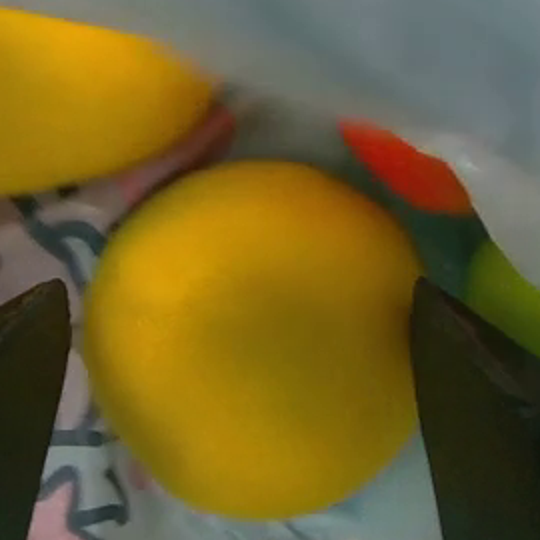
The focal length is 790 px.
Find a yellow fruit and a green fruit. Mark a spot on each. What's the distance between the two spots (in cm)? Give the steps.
Yellow fruit: at (251, 301), depth ≈ 14.5 cm
Green fruit: at (499, 295), depth ≈ 14.9 cm
Offset across the image ≈ 4.7 cm
Depth offset = 14.9 − 14.5 = 0.4 cm
Total distance = √(offset across the image² + depth offset²) = √(4.7² + 0.4²) = 4.7 cm
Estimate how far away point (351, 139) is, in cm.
15.8
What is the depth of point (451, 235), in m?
0.169
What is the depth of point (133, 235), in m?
0.156
